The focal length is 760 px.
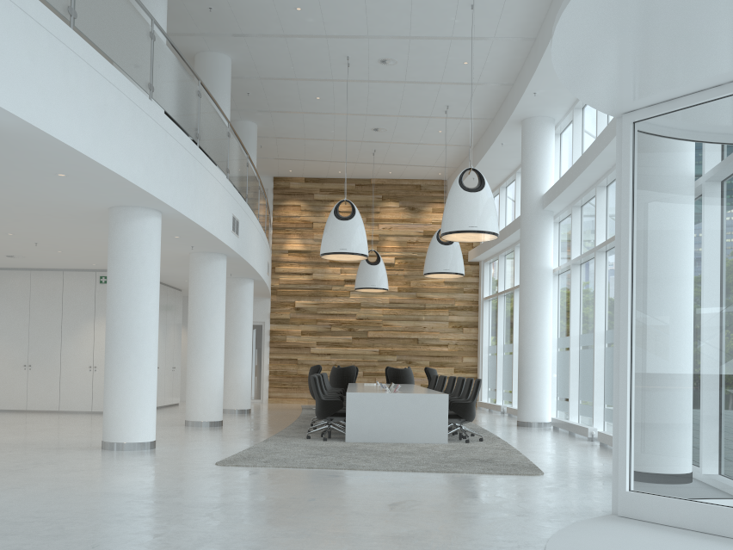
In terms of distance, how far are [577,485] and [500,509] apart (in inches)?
66.0

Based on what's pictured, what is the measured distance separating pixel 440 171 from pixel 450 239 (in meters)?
10.5

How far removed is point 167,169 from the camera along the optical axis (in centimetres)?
971

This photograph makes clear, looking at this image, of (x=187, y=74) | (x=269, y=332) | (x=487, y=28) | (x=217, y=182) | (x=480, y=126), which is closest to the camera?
(x=187, y=74)

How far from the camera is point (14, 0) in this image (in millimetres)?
6420

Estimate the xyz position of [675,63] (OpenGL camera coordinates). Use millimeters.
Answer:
(2011, 1367, -5090)

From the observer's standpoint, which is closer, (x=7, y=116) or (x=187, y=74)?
(x=7, y=116)

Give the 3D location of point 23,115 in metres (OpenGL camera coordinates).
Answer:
(-2.83, 1.30, -6.49)

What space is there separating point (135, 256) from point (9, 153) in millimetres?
2491

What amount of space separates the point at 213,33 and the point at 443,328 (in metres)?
11.7

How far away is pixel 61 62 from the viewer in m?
7.12

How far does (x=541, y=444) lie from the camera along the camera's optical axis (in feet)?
37.1

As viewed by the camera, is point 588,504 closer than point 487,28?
Yes

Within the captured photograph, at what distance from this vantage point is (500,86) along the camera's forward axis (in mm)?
15455

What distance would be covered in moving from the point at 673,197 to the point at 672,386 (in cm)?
139

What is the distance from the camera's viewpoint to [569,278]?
1504 cm

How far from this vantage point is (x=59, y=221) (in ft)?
36.3

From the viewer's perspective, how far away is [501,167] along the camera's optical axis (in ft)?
63.3

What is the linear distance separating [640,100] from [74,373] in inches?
543

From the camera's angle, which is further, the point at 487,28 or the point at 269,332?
the point at 269,332

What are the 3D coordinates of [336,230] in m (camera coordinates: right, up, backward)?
(-0.52, 0.78, -13.60)

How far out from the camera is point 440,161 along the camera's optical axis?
20938 mm

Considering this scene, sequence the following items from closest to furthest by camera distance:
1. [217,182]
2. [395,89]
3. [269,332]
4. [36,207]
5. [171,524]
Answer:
[171,524], [36,207], [217,182], [395,89], [269,332]
